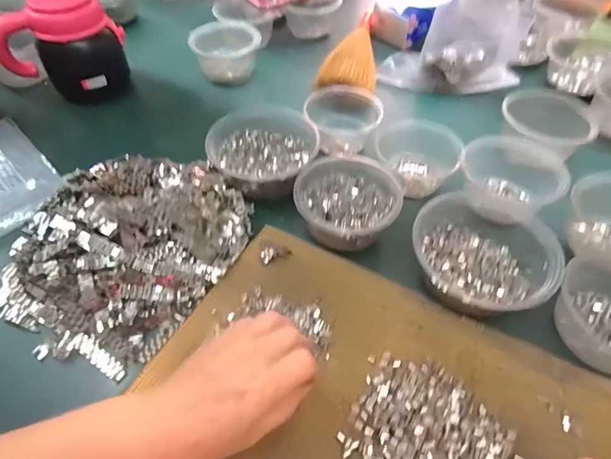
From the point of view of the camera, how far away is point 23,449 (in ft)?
0.83

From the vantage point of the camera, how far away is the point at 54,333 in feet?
1.25

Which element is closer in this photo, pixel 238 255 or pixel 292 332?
pixel 292 332

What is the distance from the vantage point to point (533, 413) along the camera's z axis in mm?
338

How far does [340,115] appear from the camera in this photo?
0.58 meters

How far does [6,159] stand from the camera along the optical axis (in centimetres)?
54.2

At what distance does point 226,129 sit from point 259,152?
5.0cm

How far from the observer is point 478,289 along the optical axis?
384 mm

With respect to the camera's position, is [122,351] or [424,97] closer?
[122,351]

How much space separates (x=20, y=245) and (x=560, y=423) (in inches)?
21.57

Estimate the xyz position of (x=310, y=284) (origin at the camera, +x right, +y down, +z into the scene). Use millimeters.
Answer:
(6, 58, 421)

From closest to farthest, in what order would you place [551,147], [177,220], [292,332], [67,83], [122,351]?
[292,332] < [122,351] < [177,220] < [551,147] < [67,83]

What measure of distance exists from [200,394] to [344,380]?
0.14 meters

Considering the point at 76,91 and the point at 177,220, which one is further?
the point at 76,91

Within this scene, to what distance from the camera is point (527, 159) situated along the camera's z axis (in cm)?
51.2

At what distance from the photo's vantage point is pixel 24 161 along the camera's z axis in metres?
0.54

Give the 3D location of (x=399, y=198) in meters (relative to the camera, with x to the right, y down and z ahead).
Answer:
(0.099, -0.032, 0.424)

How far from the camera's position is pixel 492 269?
16.01 inches

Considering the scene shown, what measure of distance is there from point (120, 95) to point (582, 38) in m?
0.80

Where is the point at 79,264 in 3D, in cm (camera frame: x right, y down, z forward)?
(-22.0, 3.4, 39.2)

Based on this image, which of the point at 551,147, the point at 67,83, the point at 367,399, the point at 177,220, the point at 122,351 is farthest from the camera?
the point at 67,83

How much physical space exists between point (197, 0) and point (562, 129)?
30.38 inches

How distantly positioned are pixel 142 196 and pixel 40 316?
6.00 inches
